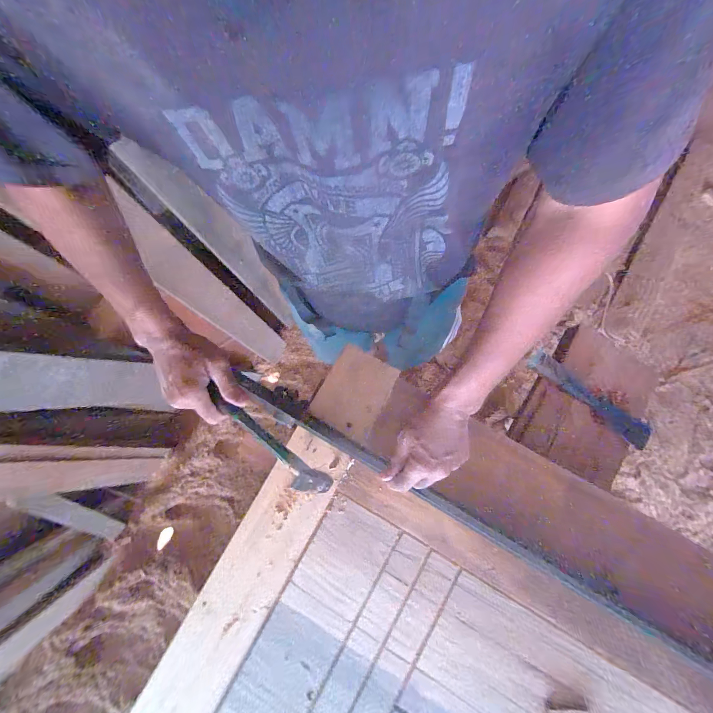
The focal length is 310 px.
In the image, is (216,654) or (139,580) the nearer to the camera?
(216,654)

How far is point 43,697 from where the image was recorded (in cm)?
88.9

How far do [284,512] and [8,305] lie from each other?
561 millimetres

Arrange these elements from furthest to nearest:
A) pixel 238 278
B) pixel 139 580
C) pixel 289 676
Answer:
pixel 139 580
pixel 238 278
pixel 289 676

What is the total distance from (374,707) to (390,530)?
0.22m

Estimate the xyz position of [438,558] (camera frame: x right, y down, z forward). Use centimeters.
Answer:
(11.8, 29.0, 45.3)

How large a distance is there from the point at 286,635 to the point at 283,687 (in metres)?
0.06

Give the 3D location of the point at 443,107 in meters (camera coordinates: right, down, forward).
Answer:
(0.049, -0.138, 0.175)

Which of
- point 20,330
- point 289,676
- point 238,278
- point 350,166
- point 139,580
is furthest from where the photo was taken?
point 139,580

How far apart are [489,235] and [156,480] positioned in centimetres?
129.4

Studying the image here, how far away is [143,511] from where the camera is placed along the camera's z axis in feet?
3.52

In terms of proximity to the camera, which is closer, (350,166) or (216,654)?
(350,166)

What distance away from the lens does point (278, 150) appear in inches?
8.20

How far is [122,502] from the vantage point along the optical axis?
1026 millimetres

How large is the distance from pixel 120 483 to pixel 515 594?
3.840ft

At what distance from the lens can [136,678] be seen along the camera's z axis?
0.97 m

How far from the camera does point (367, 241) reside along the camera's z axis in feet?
0.86

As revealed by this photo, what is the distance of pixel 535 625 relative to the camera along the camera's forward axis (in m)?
0.42

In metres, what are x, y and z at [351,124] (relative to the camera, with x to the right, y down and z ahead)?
(-0.003, -0.131, 0.177)

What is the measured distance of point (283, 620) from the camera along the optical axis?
444mm

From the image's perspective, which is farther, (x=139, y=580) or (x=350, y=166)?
(x=139, y=580)

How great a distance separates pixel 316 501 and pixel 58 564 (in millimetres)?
1019

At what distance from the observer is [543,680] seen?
0.42 metres
